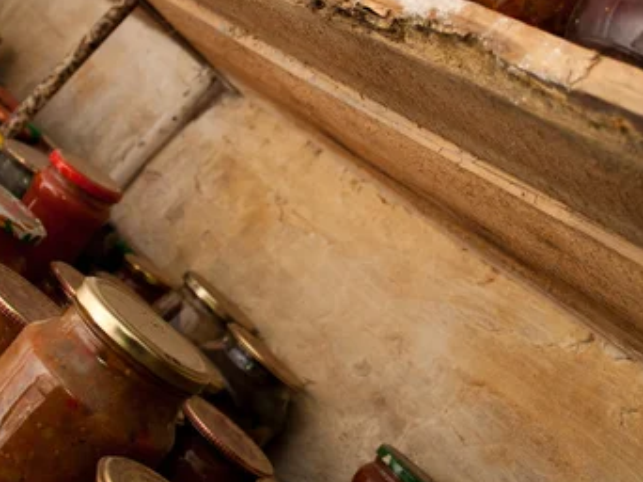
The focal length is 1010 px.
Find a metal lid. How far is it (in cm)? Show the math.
Pixel: (141, 334)
Opposite edges: (81, 285), (203, 385)
Size in the image = √((203 − 81)² + (385 − 285)²) = 158 px
Physical size ≈ 8.9 cm
Distance from the camera = focal length × physical size ÷ size in the image = 1010 × 8.9 ÷ 158 = 56.9 cm
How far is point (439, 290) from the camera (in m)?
0.798
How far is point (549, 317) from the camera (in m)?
0.724
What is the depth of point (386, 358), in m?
0.806
